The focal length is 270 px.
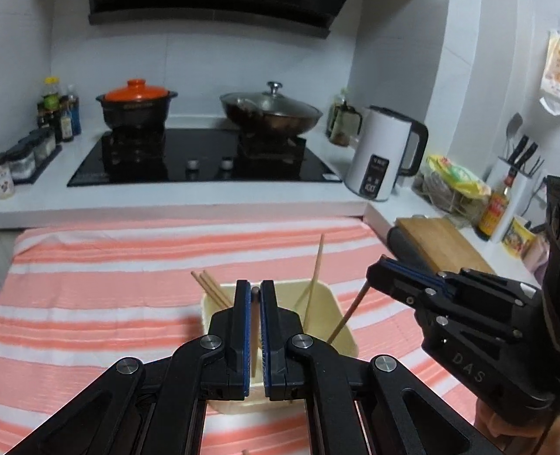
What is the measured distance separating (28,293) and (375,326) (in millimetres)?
634

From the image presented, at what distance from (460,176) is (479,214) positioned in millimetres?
139

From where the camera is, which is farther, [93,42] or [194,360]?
[93,42]

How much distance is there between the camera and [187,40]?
2.528ft

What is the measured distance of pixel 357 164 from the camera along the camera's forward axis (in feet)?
2.303

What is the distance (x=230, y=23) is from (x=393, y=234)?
2.983 ft

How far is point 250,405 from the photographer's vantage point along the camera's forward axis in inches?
10.22

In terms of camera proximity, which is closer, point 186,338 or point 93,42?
point 186,338

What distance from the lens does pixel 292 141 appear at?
0.832 m

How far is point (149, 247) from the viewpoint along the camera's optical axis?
19.01 inches

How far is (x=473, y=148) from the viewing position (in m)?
0.729

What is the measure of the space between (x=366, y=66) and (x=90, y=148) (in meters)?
1.094

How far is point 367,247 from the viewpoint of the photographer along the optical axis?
62.3 cm

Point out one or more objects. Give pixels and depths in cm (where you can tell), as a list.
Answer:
- lidded wok (270, 108): 69.4 cm
- orange-lidded pot (136, 104): 57.5 cm
- wooden cutting board (440, 241): 57.4 cm
- cream square holder (335, 319): 31.1 cm
- white kettle (381, 154): 64.5 cm
- black hob (203, 158)

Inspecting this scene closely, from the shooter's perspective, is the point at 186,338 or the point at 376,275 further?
the point at 186,338

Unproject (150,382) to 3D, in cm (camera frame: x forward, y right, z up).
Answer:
(6.2, -3.6, -4.6)

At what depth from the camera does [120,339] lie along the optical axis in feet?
1.052

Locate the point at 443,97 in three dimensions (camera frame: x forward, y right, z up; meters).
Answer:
(0.687, 0.547, 0.412)
